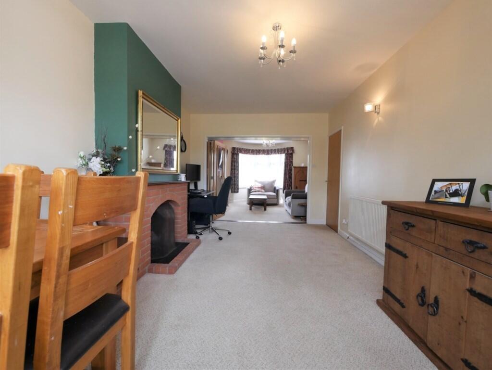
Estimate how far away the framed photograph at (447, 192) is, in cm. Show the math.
Endpoints: (429, 188), (472, 192)
Physical size ≈ 33.0 cm
Size in the image = √((472 − 429)² + (192 − 188)²) = 43 px
Focal length ≈ 200 px
Depth = focal length × physical size / size in the image = 200 × 33.0 / 43 = 153.5 cm
